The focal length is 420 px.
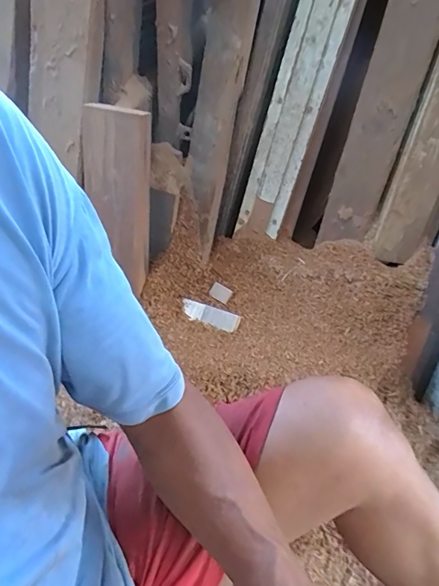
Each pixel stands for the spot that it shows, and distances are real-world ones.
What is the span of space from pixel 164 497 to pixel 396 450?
0.230 meters

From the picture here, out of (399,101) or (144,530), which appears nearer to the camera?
(144,530)

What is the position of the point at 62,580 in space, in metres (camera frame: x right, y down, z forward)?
(-0.113, 0.207, 0.301)

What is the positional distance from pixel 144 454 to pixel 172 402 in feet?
0.194

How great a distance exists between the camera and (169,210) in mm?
936

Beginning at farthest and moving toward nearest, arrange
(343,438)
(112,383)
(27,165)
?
(343,438)
(112,383)
(27,165)

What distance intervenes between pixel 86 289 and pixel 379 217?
79.5 centimetres

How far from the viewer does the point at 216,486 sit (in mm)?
341

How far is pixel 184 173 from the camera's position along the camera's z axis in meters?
0.970

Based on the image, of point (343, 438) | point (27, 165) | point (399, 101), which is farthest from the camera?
point (399, 101)

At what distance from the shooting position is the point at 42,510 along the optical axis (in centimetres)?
30.1

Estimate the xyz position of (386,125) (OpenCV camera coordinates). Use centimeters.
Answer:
(33.9, -33.9, 85.0)

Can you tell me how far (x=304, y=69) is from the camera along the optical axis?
32.38 inches

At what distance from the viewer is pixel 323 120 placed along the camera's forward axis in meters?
0.996

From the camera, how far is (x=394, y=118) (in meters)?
0.842

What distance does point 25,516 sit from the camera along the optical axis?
287mm

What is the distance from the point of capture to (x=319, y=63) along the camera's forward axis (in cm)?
81.6

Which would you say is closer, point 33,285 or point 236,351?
point 33,285

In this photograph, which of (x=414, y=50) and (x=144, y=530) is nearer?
(x=144, y=530)

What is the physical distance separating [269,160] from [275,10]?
0.277 m

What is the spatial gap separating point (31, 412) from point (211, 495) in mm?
159

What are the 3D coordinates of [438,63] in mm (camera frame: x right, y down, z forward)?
(395, -414, 753)

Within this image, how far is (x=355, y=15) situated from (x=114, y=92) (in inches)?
19.22
